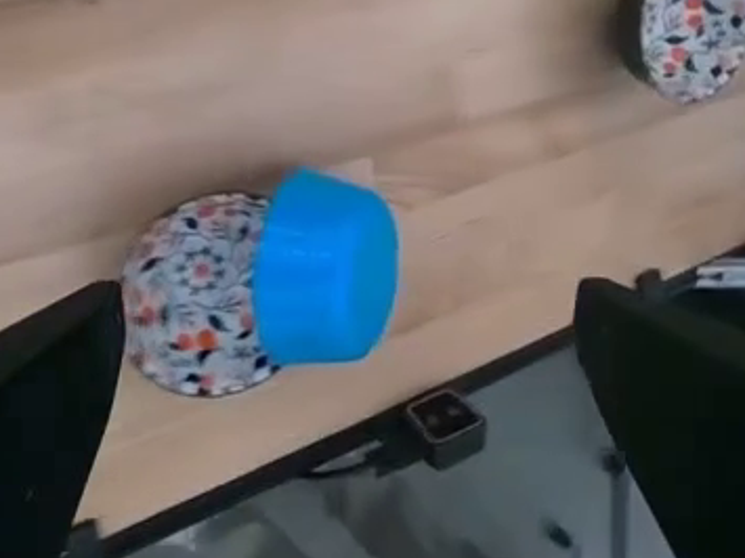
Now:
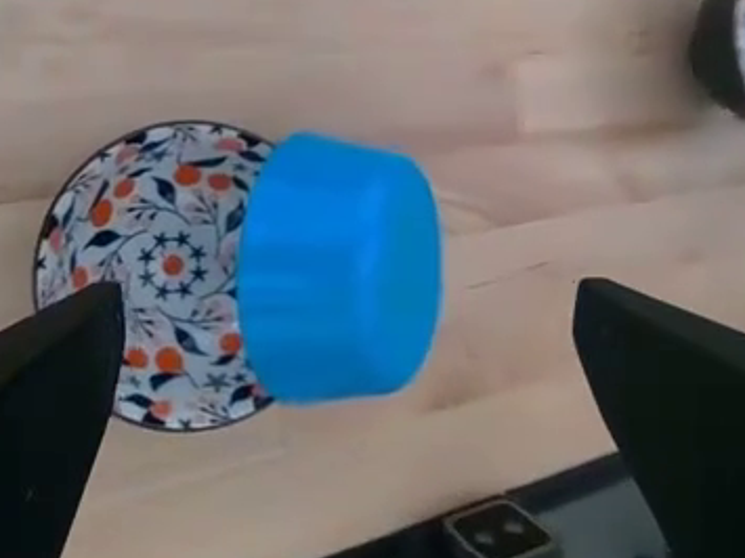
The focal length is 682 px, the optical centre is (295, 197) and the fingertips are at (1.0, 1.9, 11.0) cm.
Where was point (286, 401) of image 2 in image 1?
[289, 365]
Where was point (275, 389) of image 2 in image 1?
[281, 359]
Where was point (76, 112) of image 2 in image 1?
[117, 170]
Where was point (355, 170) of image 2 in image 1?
[333, 208]
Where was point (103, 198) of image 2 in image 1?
[148, 240]
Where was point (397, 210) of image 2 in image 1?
[363, 234]
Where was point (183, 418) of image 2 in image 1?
[223, 386]
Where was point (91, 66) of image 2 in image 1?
[122, 129]
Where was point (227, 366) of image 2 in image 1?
[247, 339]
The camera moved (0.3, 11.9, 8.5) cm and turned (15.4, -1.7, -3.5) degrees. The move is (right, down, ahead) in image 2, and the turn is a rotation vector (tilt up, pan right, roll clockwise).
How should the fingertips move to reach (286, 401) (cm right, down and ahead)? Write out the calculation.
In image 1: (289, 365)
Lens distortion: small
Without the rotation = (289, 365) rotated by (-15.4, 1.7, 3.5) degrees = (292, 578)
Parallax in y = 578 − 401 = 177 px
Pixels from centre = 578 − 197 = 381 px
Depth = (focal length × move down − pixels from centre × move ahead) / parallax = (682 × 11.9 − 381 × 8.5) / 177 = (8115.8 − 3238.5) / 177 = 4877.3 / 177 = 27.6 cm
Right of the camera = (x − centre x) × depth / focal length = (286 − 295) × 27.6 / 682 = -0.4 cm
Down from the camera = (y − centre y) × depth / focal length = (401 − 197) × 27.6 / 682 = 8.3 cm
Offset = (right, down, depth) − fingertips = (-0.4, 8.3, 27.6) − (1.0, 1.9, 11.0) = (-1.4, 6.4, 16.6) cm
Is that point where the fingertips would close? no
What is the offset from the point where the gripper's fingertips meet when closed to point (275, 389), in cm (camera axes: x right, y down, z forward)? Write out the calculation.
In image 1: (281, 359)
Lens distortion: small
Without the rotation = (281, 359) rotated by (-15.4, 1.7, 3.5) degrees = (284, 570)
Parallax in y = 570 − 389 = 181 px
Pixels from centre = 570 − 197 = 373 px
Depth = (focal length × move down − pixels from centre × move ahead) / parallax = (682 × 11.9 − 373 × 8.5) / 181 = (8115.8 − 3170.5) / 181 = 4945.3 / 181 = 27.3 cm
Right of the camera = (x − centre x) × depth / focal length = (275 − 295) × 27.3 / 682 = -0.8 cm
Down from the camera = (y − centre y) × depth / focal length = (389 − 197) × 27.3 / 682 = 7.7 cm
Offset = (right, down, depth) − fingertips = (-0.8, 7.7, 27.3) − (1.0, 1.9, 11.0) = (-1.8, 5.8, 16.3) cm
Is that point where the fingertips would close? no
